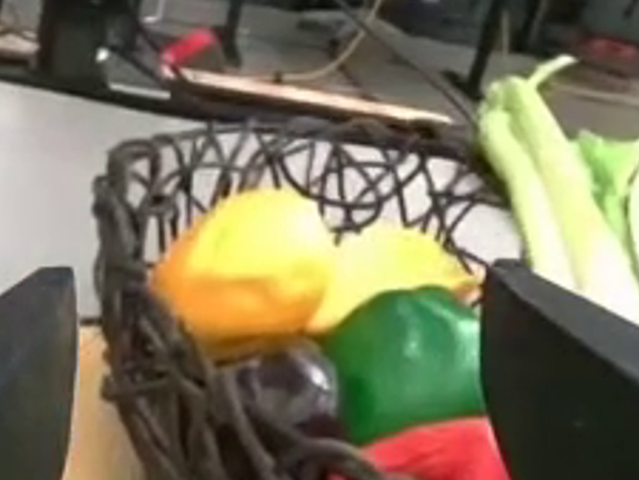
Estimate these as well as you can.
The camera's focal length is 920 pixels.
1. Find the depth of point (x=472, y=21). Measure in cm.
469.1 cm
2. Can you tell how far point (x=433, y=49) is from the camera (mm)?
4718 mm
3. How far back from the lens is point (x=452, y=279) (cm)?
40.8 cm
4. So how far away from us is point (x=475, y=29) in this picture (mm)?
4707 mm
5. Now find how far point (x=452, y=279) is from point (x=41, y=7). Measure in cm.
44.3 cm
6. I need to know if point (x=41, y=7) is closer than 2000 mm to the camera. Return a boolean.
true
